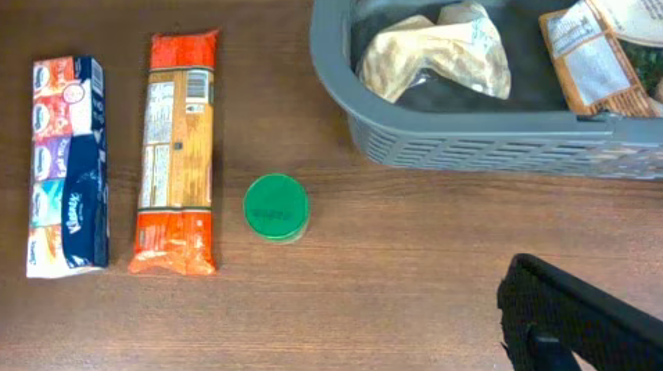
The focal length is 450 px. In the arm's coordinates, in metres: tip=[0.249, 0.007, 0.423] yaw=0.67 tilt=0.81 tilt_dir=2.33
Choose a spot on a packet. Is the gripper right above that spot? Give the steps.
Packet: pixel (175, 223)
Going straight down, the gripper lands at: (307, 290)
Gap right in the image ~ -0.147 m
Gap up in the image ~ 0.071 m
Image right, in the arm's axes = (cos(yaw), sin(yaw)) = (cos(0.67), sin(0.67)) = (0.784, 0.621)
Image up, in the arm's axes = (-sin(yaw), cos(yaw)) = (-0.621, 0.784)
Move = gap right * image right + gap up * image up = -0.147 * (0.784, 0.621) + 0.071 * (-0.621, 0.784) = (-0.159, -0.036) m
Goal = tip + move = (0.249, 0.007) + (-0.159, -0.036) = (0.090, -0.029) m
Distance to move = sqrt((-0.159)**2 + (-0.036)**2) = 0.163 m
Lined up (within 0.02 m)? 0.163 >= 0.02, so no
